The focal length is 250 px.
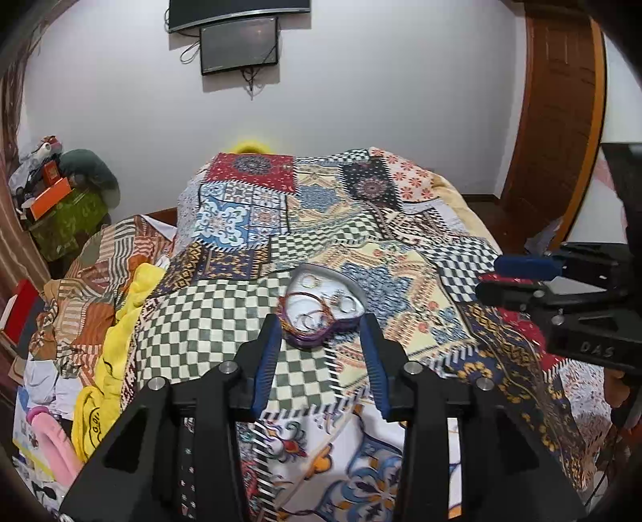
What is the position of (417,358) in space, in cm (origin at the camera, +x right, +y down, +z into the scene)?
(9.8, 10.1, 22.4)

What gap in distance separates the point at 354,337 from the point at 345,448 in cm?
13.8

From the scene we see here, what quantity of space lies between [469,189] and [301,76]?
1.627m

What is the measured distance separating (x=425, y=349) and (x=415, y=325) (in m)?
0.033

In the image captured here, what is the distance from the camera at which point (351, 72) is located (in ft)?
3.580

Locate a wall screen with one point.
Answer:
(239, 44)

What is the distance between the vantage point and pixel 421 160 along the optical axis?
1556 mm

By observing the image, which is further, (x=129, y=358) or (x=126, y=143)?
(x=126, y=143)

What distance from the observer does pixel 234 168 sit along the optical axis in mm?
618

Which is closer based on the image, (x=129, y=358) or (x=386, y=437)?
(x=386, y=437)

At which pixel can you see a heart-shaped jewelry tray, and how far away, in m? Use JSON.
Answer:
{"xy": [306, 342], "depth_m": 0.269}

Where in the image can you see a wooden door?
(558, 121)

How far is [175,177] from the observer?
4.095 feet

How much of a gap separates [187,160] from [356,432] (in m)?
1.508

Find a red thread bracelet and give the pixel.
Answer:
[299,296]

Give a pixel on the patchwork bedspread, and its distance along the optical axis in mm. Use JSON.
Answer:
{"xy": [209, 321], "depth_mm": 272}

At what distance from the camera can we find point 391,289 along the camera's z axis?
0.322 metres

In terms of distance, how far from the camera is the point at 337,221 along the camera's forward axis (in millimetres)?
519

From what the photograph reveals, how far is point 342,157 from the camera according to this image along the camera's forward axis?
746 mm

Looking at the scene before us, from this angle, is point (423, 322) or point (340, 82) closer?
point (423, 322)

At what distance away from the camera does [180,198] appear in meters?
0.570

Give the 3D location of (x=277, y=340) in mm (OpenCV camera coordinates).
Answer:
(-20, 38, 108)
